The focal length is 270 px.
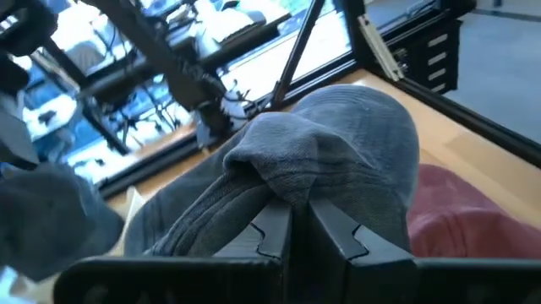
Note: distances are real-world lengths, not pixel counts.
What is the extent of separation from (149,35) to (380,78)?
45.6 centimetres

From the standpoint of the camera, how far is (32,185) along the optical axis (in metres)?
0.371

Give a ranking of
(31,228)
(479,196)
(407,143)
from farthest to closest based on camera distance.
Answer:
(31,228) → (479,196) → (407,143)

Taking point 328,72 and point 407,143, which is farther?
point 328,72

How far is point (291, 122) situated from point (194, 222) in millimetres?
58

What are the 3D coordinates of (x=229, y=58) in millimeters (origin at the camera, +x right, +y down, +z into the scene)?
(-155, -340, 965)

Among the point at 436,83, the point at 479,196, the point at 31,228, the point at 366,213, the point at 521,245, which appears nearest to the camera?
the point at 366,213

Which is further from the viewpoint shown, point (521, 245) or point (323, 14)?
point (323, 14)

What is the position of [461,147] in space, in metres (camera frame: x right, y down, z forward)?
(0.269, -0.011, 0.387)

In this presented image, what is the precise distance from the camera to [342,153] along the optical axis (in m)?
0.107

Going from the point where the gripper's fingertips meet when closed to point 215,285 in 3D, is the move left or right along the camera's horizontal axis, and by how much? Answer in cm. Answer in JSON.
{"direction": "left", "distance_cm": 1.7}

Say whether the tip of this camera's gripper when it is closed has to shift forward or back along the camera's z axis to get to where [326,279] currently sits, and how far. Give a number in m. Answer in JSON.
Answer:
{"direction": "back", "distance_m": 0.035}

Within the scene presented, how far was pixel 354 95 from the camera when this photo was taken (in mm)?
147

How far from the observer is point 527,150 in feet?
1.114

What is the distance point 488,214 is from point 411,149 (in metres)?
0.187

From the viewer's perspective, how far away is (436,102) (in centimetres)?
46.2

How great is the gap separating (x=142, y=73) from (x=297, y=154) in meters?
0.977

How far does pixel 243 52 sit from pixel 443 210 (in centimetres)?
86.3

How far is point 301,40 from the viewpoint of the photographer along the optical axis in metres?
0.564

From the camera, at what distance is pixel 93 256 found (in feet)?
1.315

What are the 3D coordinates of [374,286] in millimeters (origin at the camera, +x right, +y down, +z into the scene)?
(17, 22, 46)

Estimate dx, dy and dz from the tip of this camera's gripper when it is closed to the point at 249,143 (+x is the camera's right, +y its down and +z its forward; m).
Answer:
(-0.020, -0.023, 0.002)

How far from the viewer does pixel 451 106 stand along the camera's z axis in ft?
1.454

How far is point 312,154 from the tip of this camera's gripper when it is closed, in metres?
0.021

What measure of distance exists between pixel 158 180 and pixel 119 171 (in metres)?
0.136

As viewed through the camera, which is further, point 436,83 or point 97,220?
point 436,83

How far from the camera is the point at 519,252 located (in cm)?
23.7
